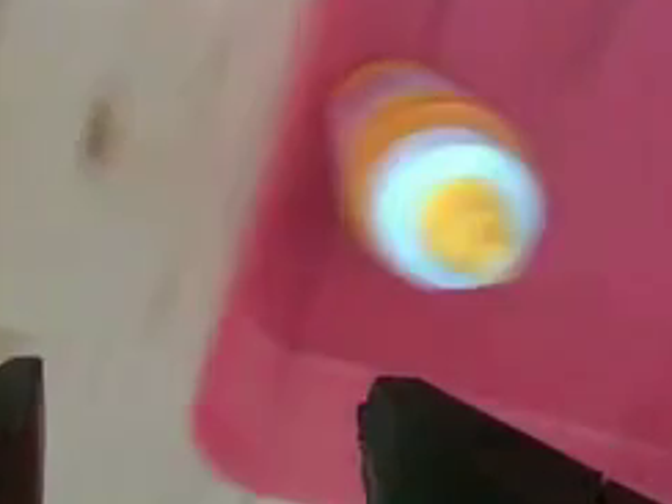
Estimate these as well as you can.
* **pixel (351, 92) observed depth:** 23 cm
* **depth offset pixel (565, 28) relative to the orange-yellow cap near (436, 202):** 9 cm
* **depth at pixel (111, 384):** 27 cm
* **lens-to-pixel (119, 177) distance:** 25 cm
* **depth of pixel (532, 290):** 28 cm
